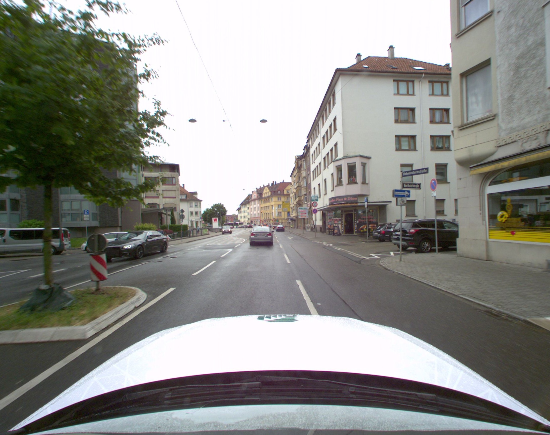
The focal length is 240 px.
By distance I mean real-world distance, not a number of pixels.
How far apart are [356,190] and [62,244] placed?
2396 centimetres

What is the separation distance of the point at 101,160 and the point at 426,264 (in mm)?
9497

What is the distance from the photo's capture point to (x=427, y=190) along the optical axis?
2442 centimetres

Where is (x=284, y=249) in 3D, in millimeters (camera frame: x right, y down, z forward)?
(568, 1831, 14051)

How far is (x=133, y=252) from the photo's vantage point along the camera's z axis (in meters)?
12.2

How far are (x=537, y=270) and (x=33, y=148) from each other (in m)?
11.2

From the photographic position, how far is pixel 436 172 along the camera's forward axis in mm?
26753

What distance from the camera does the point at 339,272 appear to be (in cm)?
735

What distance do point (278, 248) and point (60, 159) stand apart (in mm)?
11570

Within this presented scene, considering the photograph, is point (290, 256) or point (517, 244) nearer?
point (517, 244)

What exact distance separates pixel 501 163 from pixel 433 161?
19.8 metres

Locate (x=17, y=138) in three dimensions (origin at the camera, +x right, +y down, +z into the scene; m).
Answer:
(-3.65, -1.10, 3.45)

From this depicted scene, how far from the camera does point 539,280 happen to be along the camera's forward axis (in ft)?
18.1

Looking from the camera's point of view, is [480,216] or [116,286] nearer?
[116,286]

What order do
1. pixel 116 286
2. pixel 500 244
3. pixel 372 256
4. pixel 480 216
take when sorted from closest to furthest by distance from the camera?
pixel 116 286 < pixel 500 244 < pixel 480 216 < pixel 372 256

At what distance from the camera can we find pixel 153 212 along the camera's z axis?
35.3 m

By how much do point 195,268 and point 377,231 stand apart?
15.5m

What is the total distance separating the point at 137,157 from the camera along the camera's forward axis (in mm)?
4552

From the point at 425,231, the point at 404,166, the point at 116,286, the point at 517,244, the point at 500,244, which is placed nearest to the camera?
the point at 116,286

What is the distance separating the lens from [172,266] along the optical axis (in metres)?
9.06

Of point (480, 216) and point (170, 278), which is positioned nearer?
point (170, 278)

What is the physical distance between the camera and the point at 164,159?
5.26 m

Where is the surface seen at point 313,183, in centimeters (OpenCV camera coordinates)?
(635, -552, 3992)
